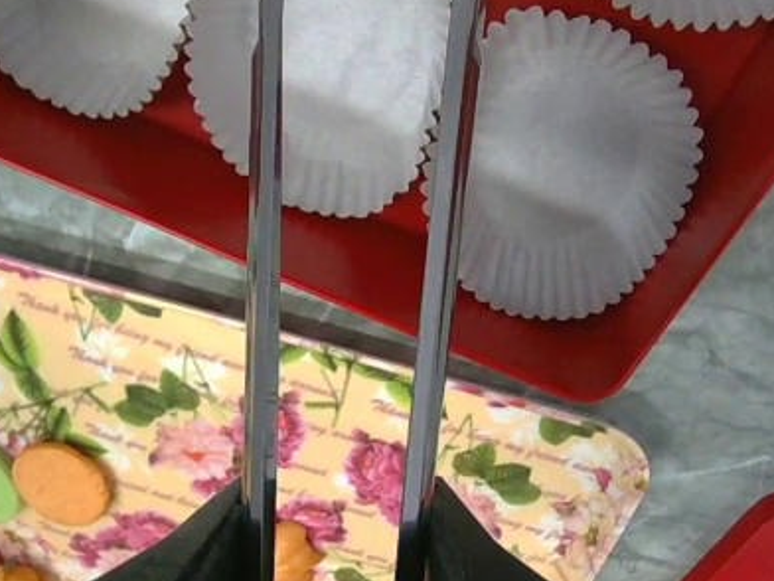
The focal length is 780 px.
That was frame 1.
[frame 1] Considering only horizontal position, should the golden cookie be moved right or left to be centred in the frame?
right
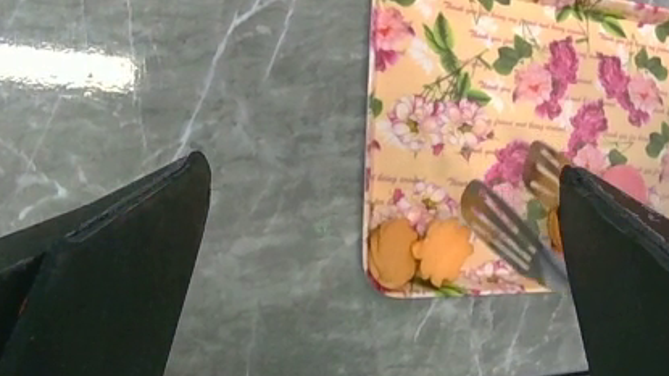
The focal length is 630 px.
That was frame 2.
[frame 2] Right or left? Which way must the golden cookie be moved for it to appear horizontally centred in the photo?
left
